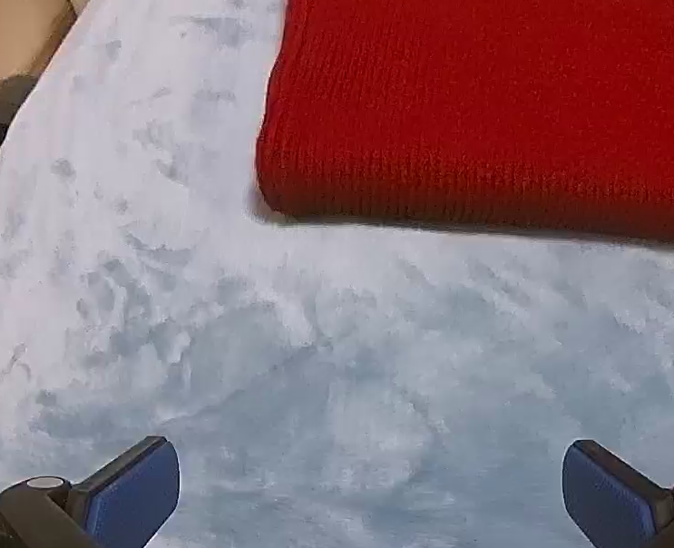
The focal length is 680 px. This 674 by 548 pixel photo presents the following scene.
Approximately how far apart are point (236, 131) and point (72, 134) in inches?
4.53

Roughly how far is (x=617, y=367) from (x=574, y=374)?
23mm

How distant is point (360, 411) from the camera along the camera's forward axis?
0.982 feet

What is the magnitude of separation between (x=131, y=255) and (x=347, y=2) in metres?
0.211

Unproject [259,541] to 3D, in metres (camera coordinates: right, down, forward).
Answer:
(-0.033, 0.112, 0.267)

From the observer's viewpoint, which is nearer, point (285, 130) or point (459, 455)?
point (459, 455)

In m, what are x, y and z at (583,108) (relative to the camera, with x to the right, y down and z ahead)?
(0.143, -0.097, 0.366)

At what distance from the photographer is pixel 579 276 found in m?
0.338

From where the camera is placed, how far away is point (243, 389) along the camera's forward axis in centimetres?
30.7

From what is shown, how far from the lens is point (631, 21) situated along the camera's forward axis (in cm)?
41.3

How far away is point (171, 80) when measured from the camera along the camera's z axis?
1.446ft

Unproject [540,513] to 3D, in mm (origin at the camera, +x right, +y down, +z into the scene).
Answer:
(87, 104, 270)

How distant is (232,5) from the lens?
0.489 m

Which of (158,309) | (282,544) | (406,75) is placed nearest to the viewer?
(282,544)

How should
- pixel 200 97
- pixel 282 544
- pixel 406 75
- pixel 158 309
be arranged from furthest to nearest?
pixel 200 97
pixel 406 75
pixel 158 309
pixel 282 544

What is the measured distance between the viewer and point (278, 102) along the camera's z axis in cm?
36.2

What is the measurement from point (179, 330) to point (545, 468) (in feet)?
0.608

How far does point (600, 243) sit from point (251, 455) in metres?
0.215

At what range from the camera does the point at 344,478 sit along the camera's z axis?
0.282 meters

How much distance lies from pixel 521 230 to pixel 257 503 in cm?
19.7

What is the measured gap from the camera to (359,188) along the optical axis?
0.344 meters

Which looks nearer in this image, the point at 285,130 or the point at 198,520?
the point at 198,520

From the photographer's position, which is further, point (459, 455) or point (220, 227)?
point (220, 227)
